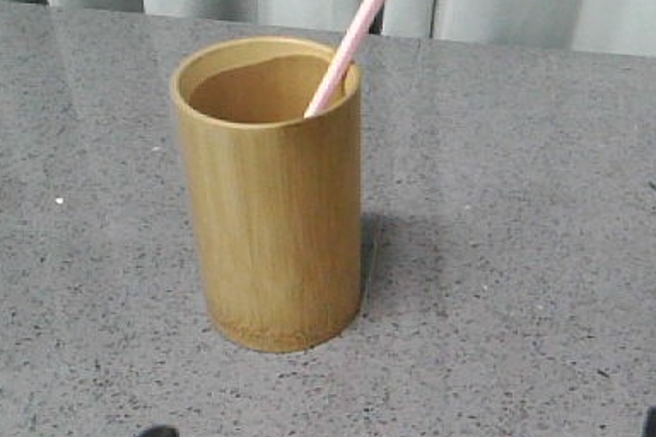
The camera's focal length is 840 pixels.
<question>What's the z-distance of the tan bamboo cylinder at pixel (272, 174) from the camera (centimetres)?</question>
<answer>Depth: 34.1 cm.</answer>
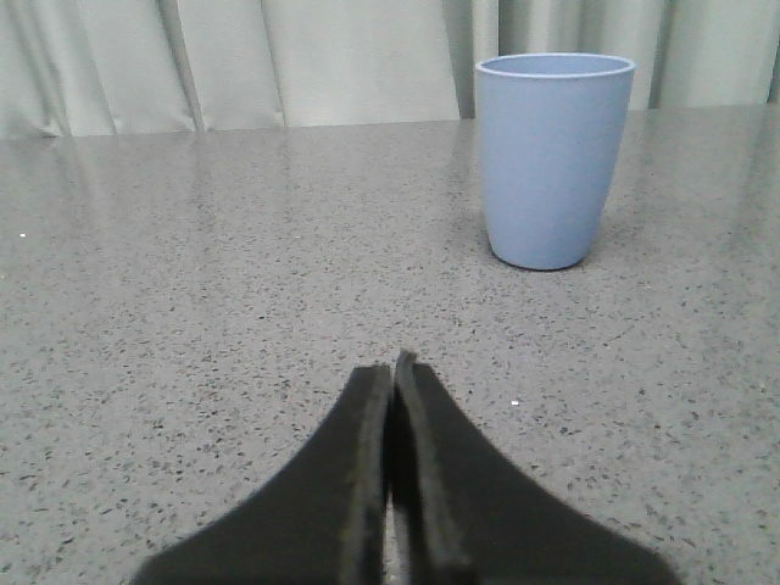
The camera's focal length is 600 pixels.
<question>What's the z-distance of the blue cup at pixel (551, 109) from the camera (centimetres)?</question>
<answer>Depth: 27.7 cm.</answer>
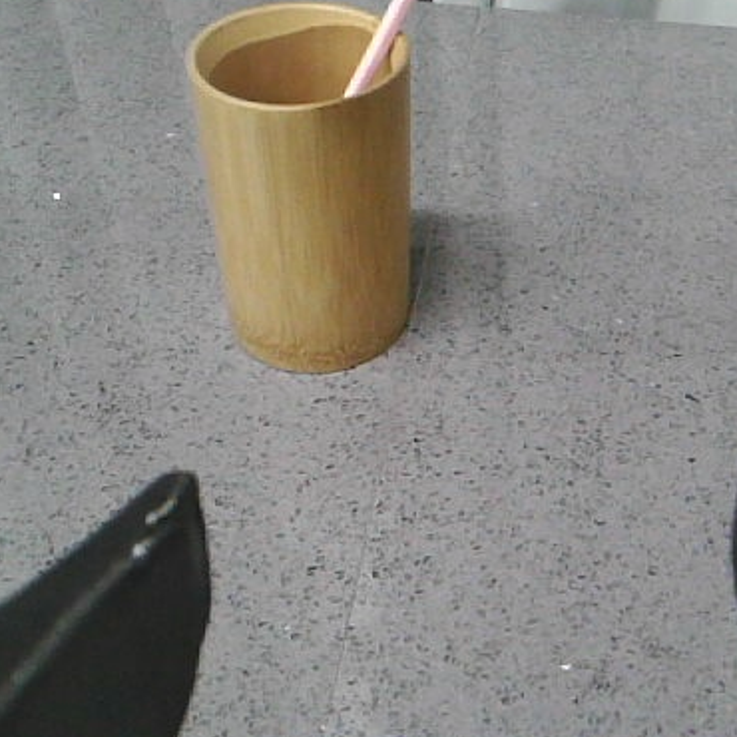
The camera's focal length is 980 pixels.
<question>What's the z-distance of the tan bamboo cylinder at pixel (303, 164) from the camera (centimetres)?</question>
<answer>Depth: 33.9 cm.</answer>
